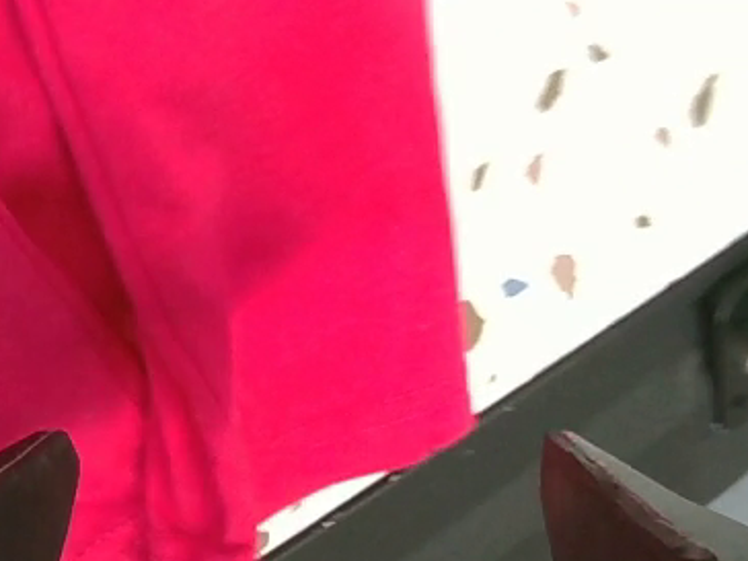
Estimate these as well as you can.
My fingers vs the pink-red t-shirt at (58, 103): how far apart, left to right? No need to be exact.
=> left by 5 centimeters
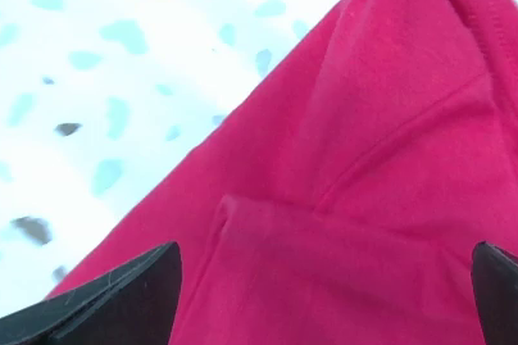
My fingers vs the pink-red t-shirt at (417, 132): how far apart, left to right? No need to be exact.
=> right by 4 centimeters
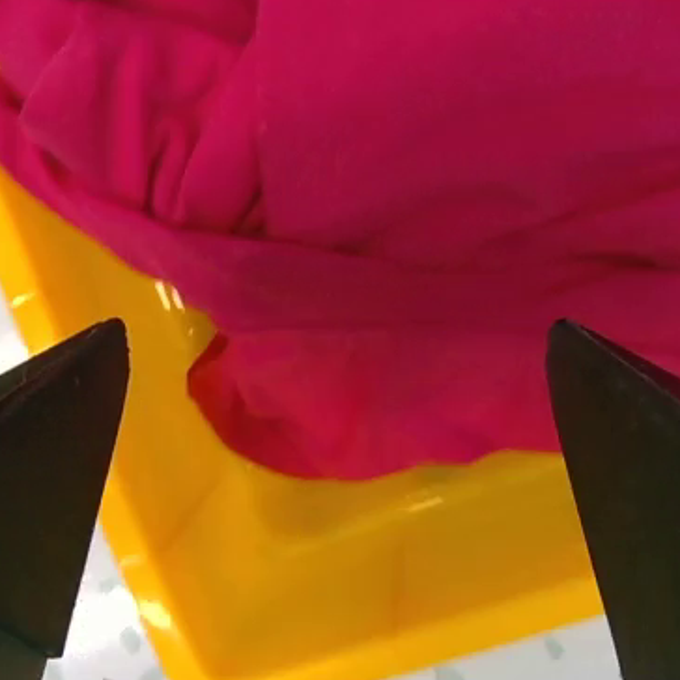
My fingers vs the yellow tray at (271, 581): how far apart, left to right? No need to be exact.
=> left by 2 centimeters
